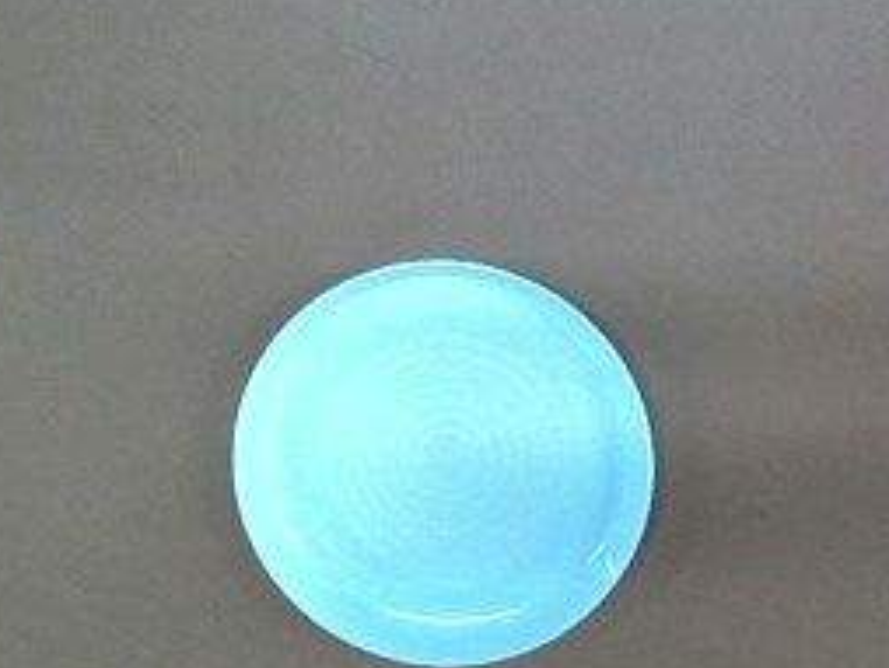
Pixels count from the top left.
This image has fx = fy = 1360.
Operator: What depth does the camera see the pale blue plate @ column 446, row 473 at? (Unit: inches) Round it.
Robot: 24 inches
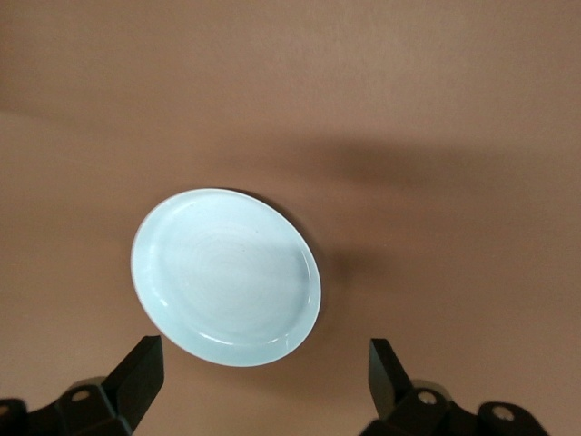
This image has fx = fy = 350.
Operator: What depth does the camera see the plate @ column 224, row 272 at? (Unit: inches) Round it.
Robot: 14 inches
